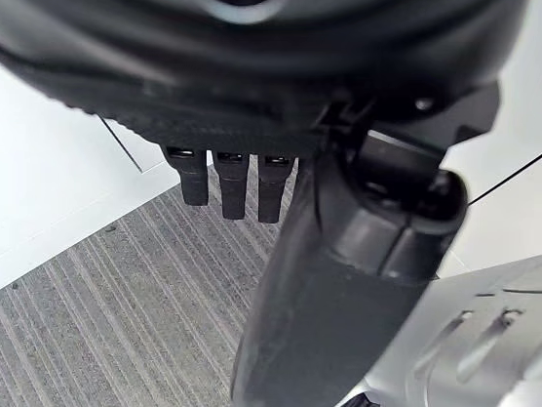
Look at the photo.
### What's the extra depth of the surface at column 527, row 180 beyond the surface at column 457, row 347 in centimetres?
27.2

### Check whether the surface at column 328, row 187 lies at a greater depth than the surface at column 149, row 165. Yes or no?
no

### Using depth, how far is the surface at column 527, row 180 from the surface at column 149, row 165 in centimetres?
67.1

### Give me the range from the camera to the surface at column 82, row 342. [centimetres]
63.3

